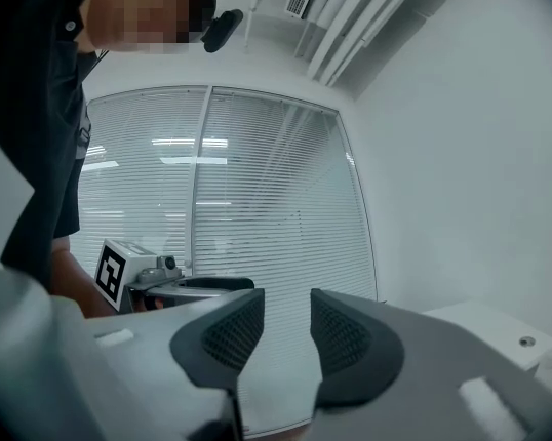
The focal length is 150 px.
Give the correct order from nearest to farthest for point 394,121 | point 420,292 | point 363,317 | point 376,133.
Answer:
point 363,317, point 420,292, point 394,121, point 376,133

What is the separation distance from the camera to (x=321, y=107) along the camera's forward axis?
1.081m

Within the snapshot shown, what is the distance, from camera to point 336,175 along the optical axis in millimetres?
994

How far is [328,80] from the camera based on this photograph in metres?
1.092

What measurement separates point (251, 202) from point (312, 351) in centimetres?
90.6

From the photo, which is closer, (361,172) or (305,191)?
(305,191)

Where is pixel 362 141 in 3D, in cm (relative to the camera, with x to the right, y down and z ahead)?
(73.9, -68.1, 112.0)

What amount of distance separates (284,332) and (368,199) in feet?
3.335

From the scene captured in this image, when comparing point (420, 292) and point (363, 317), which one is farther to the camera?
point (420, 292)

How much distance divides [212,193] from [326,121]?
1.042 metres

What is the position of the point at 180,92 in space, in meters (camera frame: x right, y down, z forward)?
(-0.691, -0.882, 0.804)

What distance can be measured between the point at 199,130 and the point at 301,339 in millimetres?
1310

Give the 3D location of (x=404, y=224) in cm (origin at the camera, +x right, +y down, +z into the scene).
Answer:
(86.1, 3.3, 85.1)

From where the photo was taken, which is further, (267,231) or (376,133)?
(376,133)

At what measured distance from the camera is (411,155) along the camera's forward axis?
0.774 metres

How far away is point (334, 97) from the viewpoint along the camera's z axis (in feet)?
3.775

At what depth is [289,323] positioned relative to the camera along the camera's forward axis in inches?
29.01

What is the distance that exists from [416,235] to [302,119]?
3.718 feet

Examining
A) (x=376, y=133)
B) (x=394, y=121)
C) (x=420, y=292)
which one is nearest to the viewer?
(x=420, y=292)

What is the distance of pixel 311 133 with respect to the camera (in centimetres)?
101.0

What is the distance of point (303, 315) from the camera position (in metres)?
0.764

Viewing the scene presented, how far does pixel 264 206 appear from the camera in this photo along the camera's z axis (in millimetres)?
821

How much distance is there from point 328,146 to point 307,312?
110.6 cm
